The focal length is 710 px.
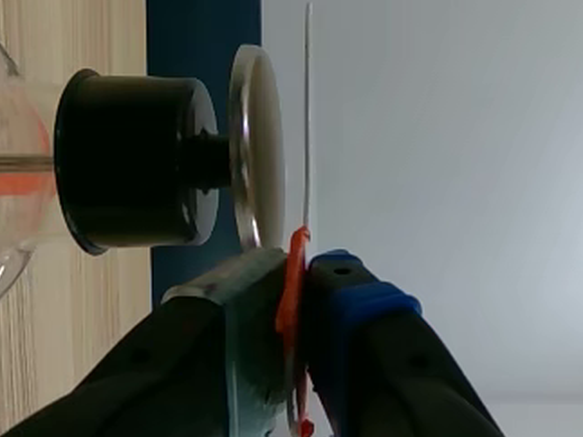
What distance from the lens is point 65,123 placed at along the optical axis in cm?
14.5

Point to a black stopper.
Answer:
[139, 161]

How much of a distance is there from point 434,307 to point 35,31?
5.525ft

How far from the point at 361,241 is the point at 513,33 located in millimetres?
676

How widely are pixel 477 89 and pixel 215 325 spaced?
122.9 cm

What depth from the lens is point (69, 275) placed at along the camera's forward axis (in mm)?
424

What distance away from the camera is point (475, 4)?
3.647 feet

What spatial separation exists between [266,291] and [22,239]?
0.069m

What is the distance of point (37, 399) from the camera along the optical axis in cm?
38.2

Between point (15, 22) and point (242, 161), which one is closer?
point (242, 161)

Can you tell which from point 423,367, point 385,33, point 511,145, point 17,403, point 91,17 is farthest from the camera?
point 511,145

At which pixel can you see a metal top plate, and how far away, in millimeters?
(253, 147), 139 millimeters

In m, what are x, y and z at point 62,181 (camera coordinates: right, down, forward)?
(-0.045, -0.007, 0.144)

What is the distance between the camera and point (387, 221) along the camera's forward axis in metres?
1.610

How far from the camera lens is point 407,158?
4.679ft

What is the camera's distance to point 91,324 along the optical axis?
0.454 meters

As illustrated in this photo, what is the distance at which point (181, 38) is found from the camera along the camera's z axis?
61.4 centimetres

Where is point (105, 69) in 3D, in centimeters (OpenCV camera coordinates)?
(-12.0, -9.7, 48.2)

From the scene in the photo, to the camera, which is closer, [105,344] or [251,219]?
[251,219]
